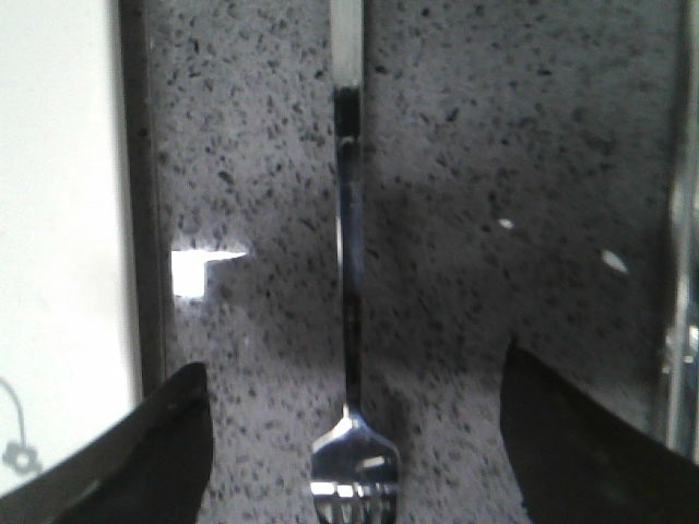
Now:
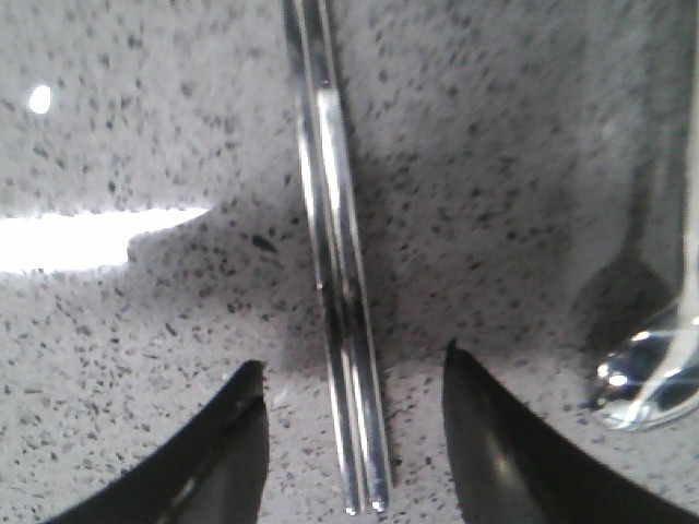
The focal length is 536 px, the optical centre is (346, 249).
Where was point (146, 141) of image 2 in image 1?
[536, 160]
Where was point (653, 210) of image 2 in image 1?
out of view
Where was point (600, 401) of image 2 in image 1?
out of view
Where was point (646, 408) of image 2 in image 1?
out of view
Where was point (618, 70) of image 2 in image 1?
out of view
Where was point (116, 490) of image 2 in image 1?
on the gripper
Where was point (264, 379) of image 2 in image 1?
on the gripper
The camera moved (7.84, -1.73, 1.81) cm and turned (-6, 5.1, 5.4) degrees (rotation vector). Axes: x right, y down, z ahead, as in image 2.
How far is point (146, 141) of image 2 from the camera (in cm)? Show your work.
Match in image 1: (536, 160)
Lens distortion: small
Without the rotation = (536, 160) rotated by (6, -5.1, -5.4) degrees = (476, 89)
Parallax in x = 476 - 146 = 330 px
Pixels from centre = 476 - 346 = 130 px
Depth = (focal length * move right - pixels from centre * move ahead) / parallax = (536 * 7.84 - 130 * 1.81) / 330 = (4202.24 - 235.3) / 330 = 3966.94 / 330 = 12.0 cm
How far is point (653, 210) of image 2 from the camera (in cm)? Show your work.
Match in image 1: out of view, so can't triangulate
Depth by eye: about 13.5 cm
